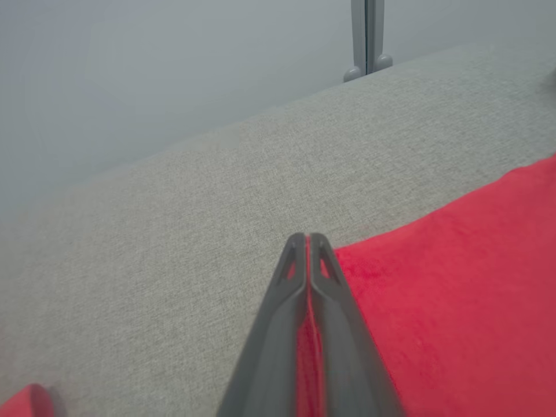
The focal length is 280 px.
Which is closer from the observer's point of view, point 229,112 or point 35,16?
point 35,16

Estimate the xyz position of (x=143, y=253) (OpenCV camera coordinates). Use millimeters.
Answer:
(-85, 29, 192)

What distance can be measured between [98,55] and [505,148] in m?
0.515

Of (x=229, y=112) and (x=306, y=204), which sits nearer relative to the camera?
(x=306, y=204)

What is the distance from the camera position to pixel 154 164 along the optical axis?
0.277m

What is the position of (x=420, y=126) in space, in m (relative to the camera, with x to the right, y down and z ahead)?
(0.105, -0.061, 0.203)

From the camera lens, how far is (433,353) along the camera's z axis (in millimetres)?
107

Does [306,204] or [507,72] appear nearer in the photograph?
[306,204]

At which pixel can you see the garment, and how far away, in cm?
(521, 260), 11.8 cm

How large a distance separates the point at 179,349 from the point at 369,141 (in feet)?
0.582

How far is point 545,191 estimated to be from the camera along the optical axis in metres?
0.131

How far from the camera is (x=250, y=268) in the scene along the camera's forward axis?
0.160 metres

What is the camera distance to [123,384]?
0.137m

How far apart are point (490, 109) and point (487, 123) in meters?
0.020

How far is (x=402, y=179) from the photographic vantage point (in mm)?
172

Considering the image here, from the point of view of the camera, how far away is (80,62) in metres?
0.435

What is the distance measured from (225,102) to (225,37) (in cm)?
10.4

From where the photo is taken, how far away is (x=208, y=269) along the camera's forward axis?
168mm
